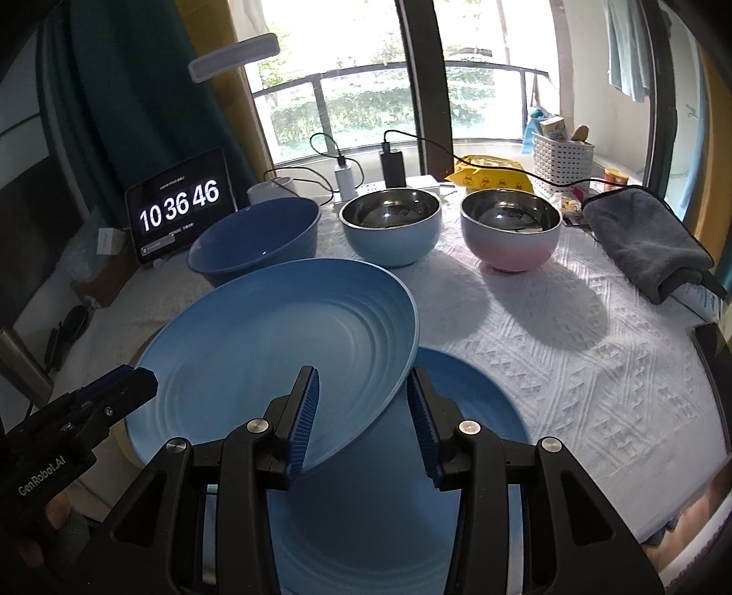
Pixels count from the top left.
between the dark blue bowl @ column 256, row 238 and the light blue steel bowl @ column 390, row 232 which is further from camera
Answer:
Of the two, the dark blue bowl @ column 256, row 238 and the light blue steel bowl @ column 390, row 232, the farther is the dark blue bowl.
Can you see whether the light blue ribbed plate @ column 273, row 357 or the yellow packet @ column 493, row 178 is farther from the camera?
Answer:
Out of the light blue ribbed plate @ column 273, row 357 and the yellow packet @ column 493, row 178, the one further from the camera is the yellow packet.
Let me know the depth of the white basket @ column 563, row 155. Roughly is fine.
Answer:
The estimated depth of the white basket @ column 563, row 155 from the camera is 33 centimetres.
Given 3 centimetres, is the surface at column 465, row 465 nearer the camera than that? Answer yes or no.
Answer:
no
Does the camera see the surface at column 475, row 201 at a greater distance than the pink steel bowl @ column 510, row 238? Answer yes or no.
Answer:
yes
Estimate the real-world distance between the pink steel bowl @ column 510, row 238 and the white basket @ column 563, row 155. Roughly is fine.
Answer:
A string stretched from the pink steel bowl @ column 510, row 238 to the white basket @ column 563, row 155 would measure 29 centimetres.
